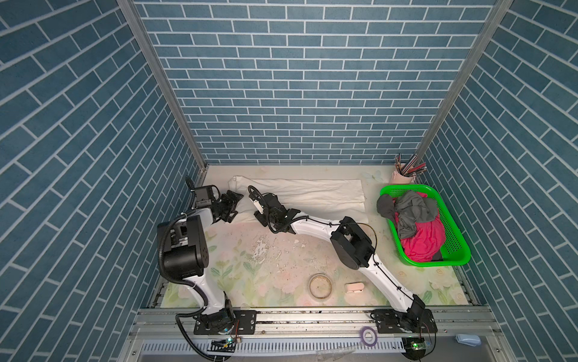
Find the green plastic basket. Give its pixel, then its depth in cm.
(457, 252), 86.3 cm
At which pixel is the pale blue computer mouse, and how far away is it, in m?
(470, 339), 0.706 m
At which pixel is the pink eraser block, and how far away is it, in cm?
(350, 287), 80.9 cm
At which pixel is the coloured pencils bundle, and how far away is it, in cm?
(410, 167), 107.2 cm
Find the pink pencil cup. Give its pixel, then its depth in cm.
(396, 178), 106.4 cm
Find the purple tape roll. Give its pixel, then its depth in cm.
(364, 330), 73.0 cm
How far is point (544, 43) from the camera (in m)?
0.610
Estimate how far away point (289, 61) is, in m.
0.851
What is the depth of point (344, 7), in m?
0.724
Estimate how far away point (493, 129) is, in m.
0.762
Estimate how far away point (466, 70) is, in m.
0.861
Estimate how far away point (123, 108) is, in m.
0.706
